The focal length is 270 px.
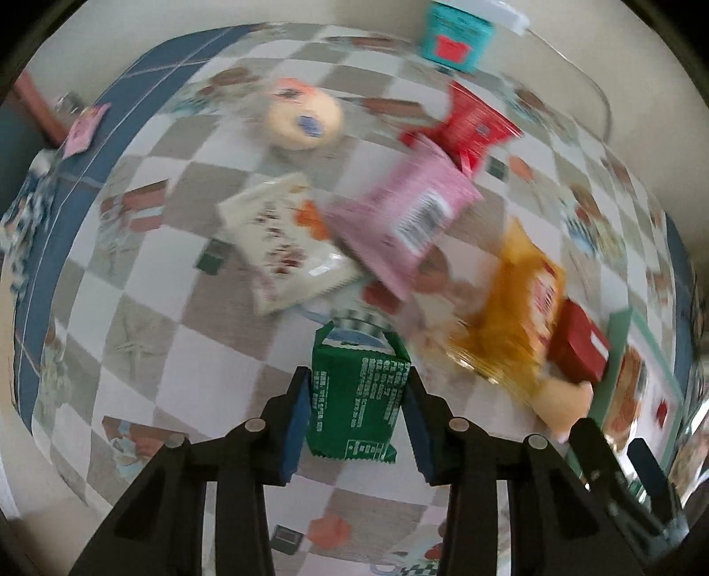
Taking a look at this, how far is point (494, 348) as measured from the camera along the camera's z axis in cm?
13.8

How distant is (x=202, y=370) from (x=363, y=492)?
0.128m

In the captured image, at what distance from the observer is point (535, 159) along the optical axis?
20.7 cm

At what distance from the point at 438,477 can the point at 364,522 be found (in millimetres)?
123

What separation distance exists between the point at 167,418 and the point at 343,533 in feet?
0.464

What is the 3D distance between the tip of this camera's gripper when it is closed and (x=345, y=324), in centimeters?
4.0

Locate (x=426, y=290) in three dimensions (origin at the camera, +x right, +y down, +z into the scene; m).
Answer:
(0.047, -0.009, 0.171)

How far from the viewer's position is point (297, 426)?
85 mm

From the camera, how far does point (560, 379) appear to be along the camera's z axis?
0.538 feet

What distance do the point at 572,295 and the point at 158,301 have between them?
1.076ft

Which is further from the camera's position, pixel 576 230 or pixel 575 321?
pixel 576 230

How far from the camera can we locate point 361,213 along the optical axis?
0.144 m

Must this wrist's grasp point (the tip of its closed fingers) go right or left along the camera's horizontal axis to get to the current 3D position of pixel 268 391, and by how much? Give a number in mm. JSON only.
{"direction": "left", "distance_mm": 51}

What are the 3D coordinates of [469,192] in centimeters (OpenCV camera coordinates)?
(7.7, -7.4, 15.9)

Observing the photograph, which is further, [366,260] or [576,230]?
[576,230]

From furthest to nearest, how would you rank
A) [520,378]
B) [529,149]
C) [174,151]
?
[529,149]
[174,151]
[520,378]

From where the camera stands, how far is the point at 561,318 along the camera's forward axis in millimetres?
155

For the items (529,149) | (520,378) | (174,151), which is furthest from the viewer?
(529,149)

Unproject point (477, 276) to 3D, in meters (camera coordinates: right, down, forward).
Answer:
(0.087, -0.019, 0.176)

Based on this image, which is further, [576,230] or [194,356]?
[576,230]

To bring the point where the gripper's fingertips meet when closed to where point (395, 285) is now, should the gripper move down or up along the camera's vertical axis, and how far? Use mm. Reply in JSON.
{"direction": "up", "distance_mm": 46}

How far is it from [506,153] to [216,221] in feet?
0.863

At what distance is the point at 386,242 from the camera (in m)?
0.145

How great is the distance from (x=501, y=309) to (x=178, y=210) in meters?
0.234

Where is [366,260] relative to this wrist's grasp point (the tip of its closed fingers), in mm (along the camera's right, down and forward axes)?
(8, -60, 23)

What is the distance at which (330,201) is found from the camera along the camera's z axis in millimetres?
178

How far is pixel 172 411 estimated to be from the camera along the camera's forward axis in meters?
0.142
